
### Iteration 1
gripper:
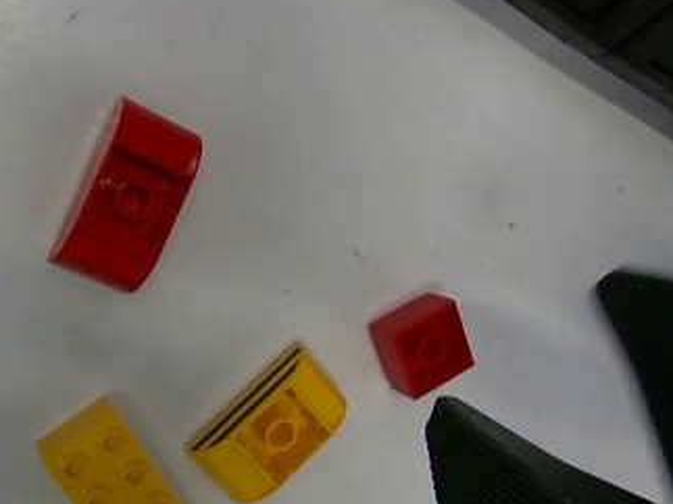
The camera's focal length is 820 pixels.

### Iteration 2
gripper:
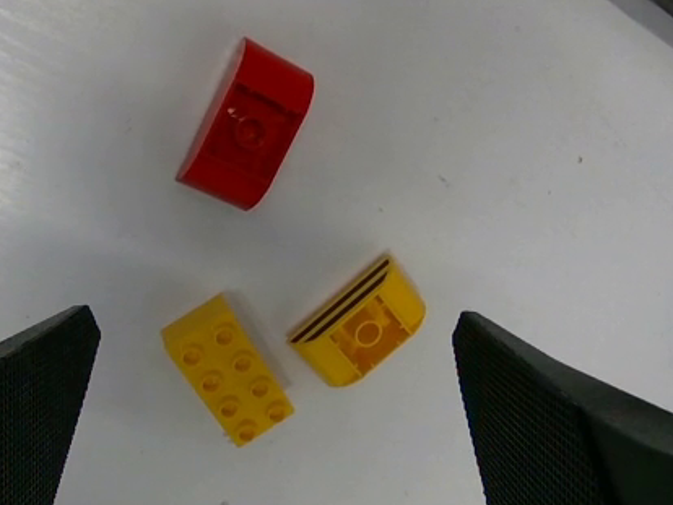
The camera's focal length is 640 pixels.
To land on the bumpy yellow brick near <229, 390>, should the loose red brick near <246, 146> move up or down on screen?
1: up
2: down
2: down
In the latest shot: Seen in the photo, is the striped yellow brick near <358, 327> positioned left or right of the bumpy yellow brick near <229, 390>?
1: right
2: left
1: right
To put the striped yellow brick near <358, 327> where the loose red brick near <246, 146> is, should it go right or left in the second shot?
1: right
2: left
2: left
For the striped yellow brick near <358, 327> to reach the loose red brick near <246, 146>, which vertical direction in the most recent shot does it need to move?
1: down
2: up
2: up
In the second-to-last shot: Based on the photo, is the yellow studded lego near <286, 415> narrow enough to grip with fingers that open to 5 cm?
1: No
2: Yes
2: Yes
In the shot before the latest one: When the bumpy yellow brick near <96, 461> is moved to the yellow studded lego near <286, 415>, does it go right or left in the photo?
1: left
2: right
2: right
